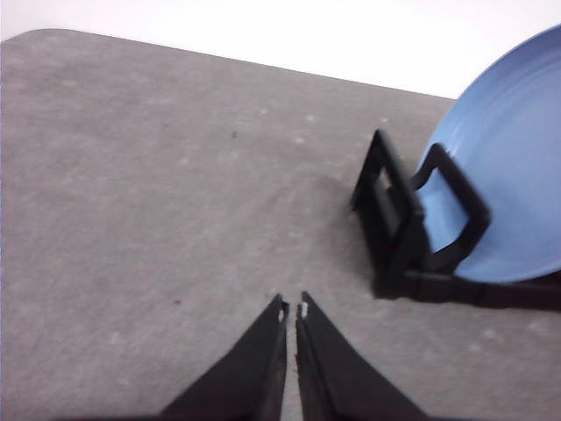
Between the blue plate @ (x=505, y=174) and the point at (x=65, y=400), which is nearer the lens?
point at (x=65, y=400)
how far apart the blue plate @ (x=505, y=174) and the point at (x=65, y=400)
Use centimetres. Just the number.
33.4
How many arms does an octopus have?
An octopus has eight arms.
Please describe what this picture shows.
A light blue plate leans in a black rack at the right of a speckled grey-brown surface, with the dark tip of a gripper at the bottom edge.
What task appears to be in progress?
Handling a plate at a rack
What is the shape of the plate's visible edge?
Curved
